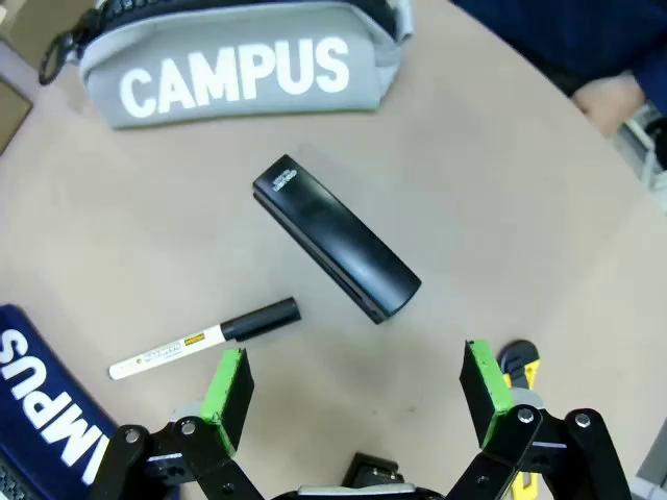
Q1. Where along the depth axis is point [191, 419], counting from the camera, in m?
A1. It's roughly 0.095m from the lens.

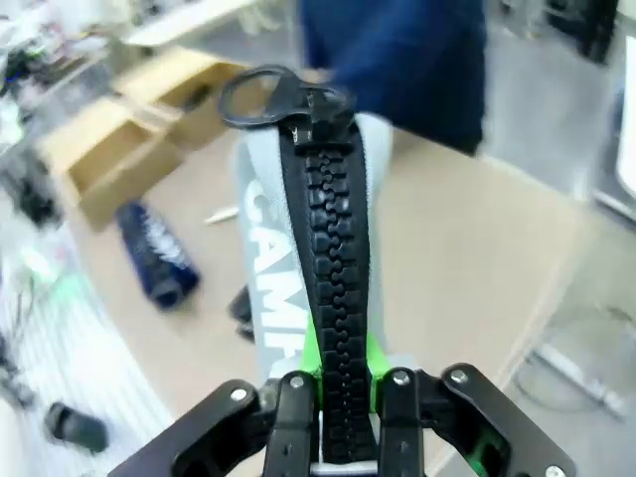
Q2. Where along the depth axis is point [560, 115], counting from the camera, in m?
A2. It's roughly 1.782m from the lens.

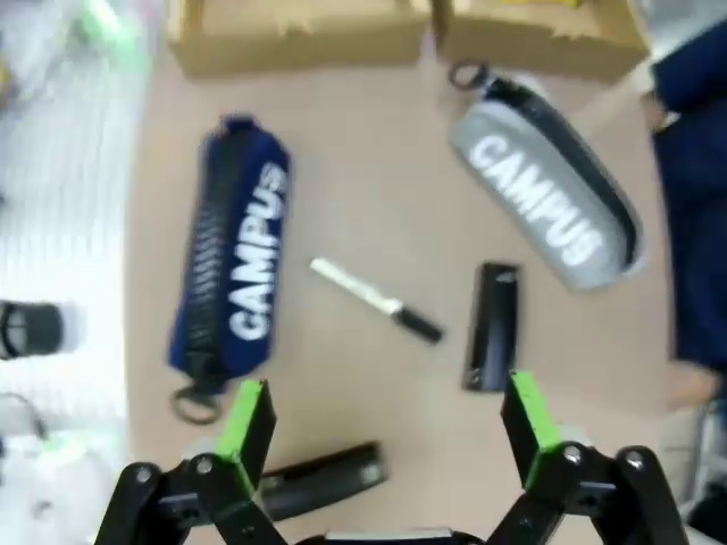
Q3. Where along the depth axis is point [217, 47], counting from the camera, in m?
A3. It's roughly 0.332m from the lens.

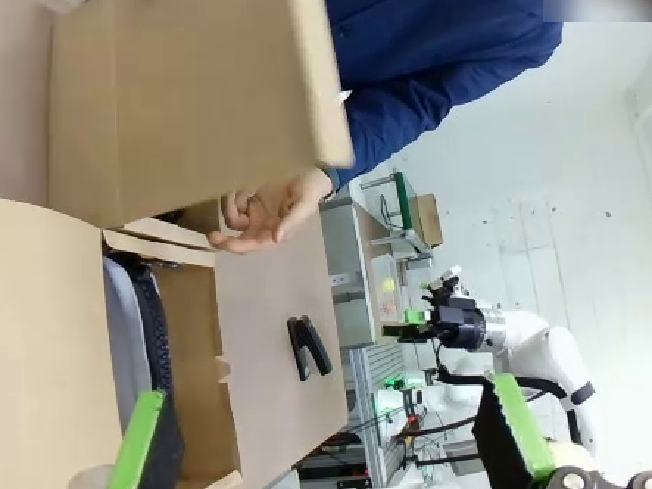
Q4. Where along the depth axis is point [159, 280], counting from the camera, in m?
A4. It's roughly 0.561m from the lens.

